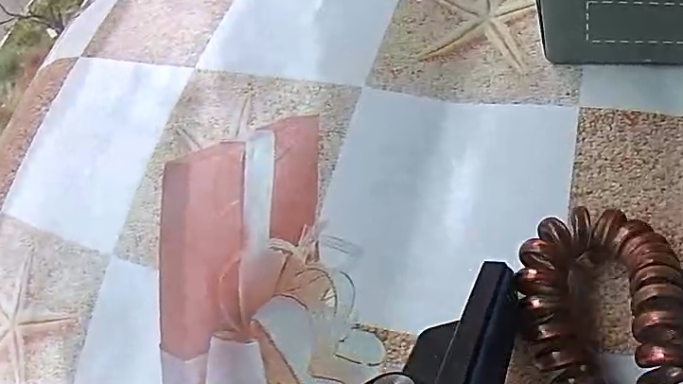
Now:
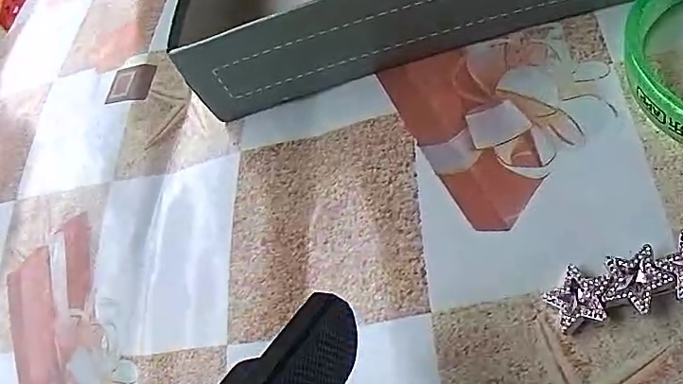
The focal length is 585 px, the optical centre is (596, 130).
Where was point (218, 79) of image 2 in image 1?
[586, 14]
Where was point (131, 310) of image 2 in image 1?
[383, 266]
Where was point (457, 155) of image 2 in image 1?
out of view
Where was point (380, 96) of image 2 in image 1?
out of view
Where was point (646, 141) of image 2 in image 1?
out of view
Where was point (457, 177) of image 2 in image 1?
out of view
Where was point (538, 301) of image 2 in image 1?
out of view
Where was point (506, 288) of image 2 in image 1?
out of view
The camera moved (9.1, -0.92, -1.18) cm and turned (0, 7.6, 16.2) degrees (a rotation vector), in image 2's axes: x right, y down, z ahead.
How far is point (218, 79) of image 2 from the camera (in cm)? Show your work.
Match in image 1: (586, 14)
Lens distortion: too large to triangulate
Depth by eye ~ 15.9 cm
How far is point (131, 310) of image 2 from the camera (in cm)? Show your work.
Match in image 1: (383, 266)
Lens distortion: too large to triangulate
Depth by eye ~ 13.3 cm
